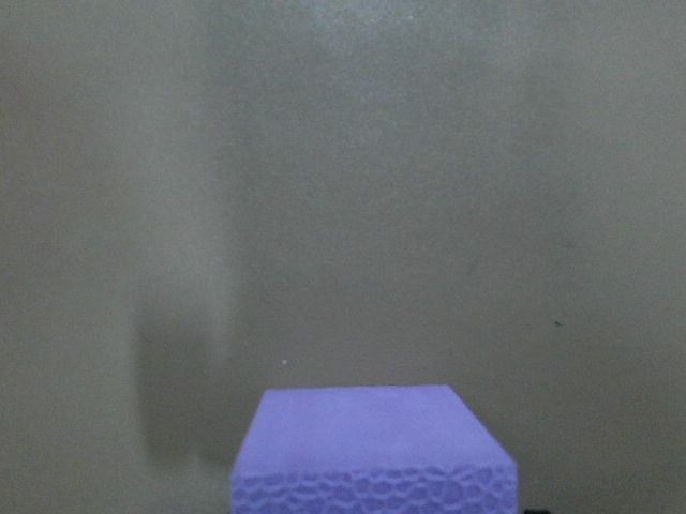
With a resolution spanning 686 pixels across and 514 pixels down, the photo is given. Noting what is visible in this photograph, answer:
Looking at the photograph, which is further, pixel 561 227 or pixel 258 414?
pixel 561 227

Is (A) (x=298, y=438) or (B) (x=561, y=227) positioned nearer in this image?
(A) (x=298, y=438)

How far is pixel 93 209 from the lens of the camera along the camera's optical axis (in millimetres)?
156

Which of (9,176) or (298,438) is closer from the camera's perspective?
(298,438)

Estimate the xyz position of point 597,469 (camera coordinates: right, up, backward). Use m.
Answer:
(0.085, -0.072, -0.165)

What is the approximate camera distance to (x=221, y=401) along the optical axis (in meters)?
0.159

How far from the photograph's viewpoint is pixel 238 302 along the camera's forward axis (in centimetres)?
15.9

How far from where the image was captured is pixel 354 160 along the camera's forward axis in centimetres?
15.9

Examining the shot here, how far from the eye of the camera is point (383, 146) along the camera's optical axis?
0.524 ft

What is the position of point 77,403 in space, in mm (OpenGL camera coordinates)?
(-85, -47, -157)

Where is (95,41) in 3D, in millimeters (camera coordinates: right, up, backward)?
(-78, 67, -155)

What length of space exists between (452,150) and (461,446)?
3.60 inches

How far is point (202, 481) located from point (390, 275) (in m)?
0.090

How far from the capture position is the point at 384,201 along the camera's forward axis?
160mm

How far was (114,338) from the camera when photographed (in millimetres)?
157

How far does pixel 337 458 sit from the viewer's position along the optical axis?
0.104 meters

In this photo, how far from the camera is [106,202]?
15.6 centimetres

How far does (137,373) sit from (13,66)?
0.104 metres

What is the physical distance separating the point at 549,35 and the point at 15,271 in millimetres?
187
